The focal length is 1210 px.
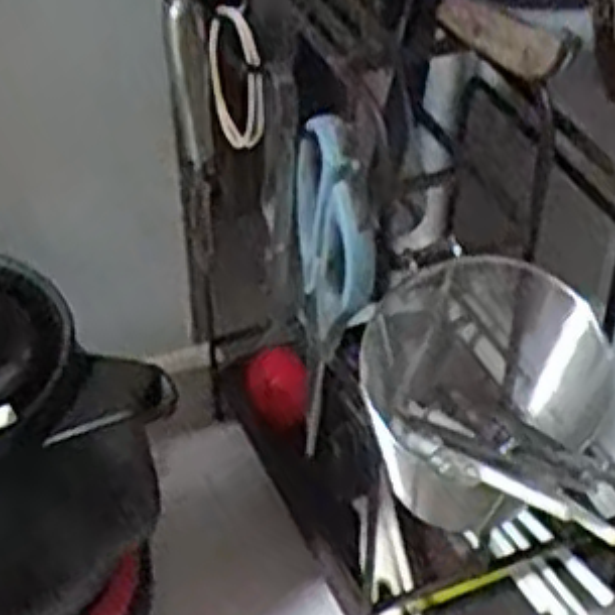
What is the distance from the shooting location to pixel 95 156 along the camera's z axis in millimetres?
1050

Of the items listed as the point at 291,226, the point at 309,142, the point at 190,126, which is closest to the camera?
the point at 309,142

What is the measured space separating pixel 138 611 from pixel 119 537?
6.4cm

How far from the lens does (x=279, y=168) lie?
1.899 feet

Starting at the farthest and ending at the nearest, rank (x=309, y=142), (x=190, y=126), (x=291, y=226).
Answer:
(x=190, y=126) > (x=291, y=226) > (x=309, y=142)

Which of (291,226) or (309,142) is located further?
(291,226)

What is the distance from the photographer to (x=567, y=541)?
698mm

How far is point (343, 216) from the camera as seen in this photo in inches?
19.26

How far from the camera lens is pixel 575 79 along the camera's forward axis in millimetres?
717

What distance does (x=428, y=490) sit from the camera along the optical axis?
0.541 meters

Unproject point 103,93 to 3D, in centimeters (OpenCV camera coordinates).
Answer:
(-17.2, -17.8, 103.9)

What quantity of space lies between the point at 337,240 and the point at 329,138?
0.137 feet

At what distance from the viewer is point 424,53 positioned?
528 millimetres

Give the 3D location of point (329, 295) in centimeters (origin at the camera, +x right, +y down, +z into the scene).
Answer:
(1.0, -0.5, 53.2)

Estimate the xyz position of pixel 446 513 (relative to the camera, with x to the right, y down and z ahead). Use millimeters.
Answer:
(64, 95, 550)

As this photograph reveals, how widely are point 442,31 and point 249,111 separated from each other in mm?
122

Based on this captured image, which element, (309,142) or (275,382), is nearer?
(309,142)

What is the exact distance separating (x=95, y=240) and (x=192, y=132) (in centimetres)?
42.2

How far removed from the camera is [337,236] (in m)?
0.507

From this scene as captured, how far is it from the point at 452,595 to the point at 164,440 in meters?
0.255

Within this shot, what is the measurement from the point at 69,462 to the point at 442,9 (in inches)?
10.65

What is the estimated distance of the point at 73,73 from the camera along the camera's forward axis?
0.984m
